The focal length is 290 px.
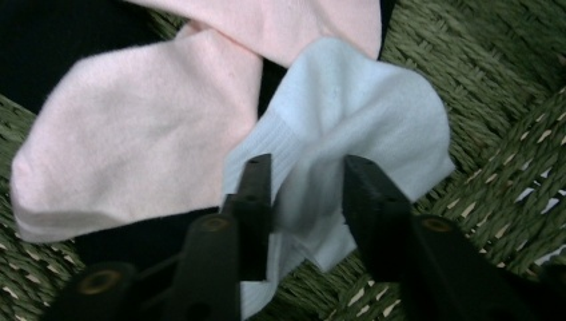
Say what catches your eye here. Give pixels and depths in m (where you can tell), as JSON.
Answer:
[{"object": "pink sock", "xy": [134, 126], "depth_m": 0.122}, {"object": "white sock", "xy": [361, 106]}]

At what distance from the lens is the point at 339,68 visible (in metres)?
0.097

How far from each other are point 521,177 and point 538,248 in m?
0.034

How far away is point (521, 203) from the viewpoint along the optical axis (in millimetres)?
108

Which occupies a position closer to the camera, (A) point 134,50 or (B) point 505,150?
(A) point 134,50

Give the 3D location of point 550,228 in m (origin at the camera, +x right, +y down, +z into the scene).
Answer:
(0.088, 0.022, 0.094)

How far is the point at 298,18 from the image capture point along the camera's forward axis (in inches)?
4.73

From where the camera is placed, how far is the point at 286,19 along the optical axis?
0.395 feet

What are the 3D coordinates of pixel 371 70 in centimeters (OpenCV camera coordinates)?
(3.0, -3.0, 9.7)

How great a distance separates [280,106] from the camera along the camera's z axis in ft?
0.333

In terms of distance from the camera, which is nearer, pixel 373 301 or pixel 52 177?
pixel 52 177

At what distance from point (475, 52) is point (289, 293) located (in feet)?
0.515

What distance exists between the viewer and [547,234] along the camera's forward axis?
0.094 metres

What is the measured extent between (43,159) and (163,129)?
49mm

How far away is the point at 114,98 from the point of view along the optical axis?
11.4 cm

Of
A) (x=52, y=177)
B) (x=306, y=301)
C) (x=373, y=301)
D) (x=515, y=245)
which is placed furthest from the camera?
(x=306, y=301)

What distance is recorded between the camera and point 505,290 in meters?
0.049

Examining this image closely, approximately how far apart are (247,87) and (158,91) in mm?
37
